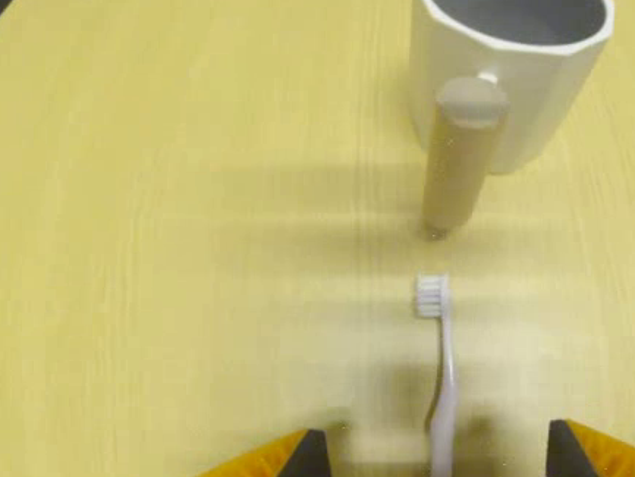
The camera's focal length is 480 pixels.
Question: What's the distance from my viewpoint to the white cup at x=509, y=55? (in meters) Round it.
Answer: Somewhere near 0.16 m.

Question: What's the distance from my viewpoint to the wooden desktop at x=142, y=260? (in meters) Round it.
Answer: Somewhere near 0.25 m.

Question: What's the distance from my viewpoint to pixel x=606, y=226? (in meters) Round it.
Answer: Somewhere near 0.22 m.

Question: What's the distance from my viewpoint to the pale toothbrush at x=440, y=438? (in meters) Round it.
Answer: Somewhere near 0.19 m.

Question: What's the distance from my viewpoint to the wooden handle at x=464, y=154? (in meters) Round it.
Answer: Somewhere near 0.15 m.

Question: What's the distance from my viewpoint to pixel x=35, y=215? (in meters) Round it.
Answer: Somewhere near 0.28 m.

